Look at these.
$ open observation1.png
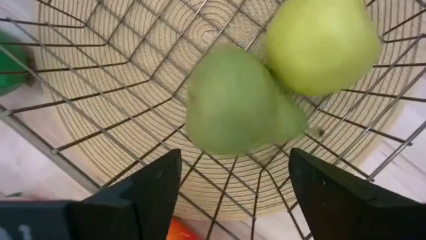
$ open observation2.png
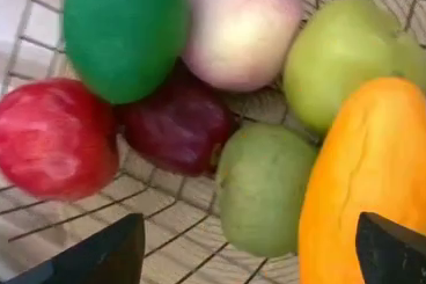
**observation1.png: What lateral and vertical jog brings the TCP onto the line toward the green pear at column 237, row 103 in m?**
right: 0.003 / up: 0.021

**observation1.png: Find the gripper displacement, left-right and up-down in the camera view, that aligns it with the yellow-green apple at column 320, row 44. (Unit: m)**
right: 0.050 / up: 0.054

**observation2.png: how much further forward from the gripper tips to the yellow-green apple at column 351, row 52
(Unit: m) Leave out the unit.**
0.093

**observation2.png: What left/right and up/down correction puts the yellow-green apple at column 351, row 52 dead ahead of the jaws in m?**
right: 0.056 / up: 0.043

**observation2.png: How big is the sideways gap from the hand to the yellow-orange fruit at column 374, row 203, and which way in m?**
right: 0.051

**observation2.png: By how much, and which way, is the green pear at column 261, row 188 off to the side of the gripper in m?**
right: 0.014

